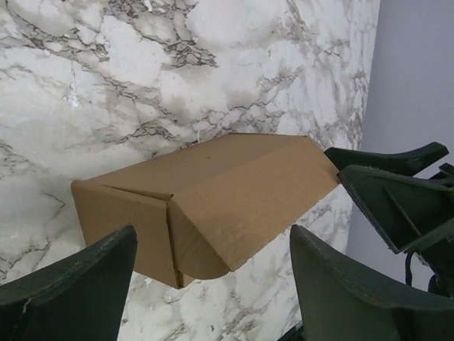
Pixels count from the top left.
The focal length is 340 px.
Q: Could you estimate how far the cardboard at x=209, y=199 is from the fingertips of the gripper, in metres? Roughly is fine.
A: Approximately 0.04m
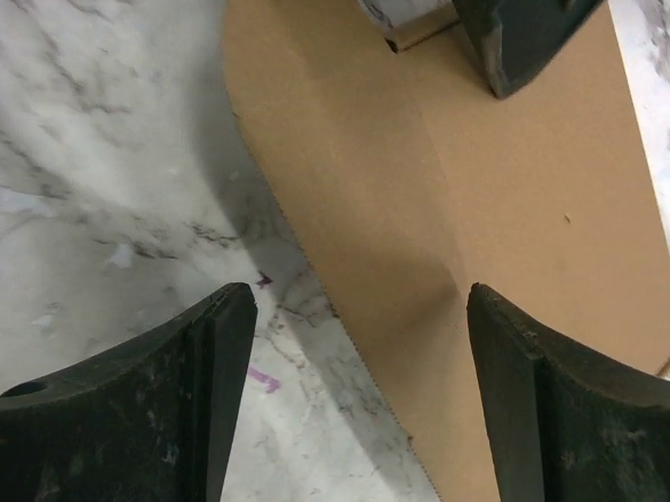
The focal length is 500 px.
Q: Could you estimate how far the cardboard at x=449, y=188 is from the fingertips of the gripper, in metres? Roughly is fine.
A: Approximately 0.04m
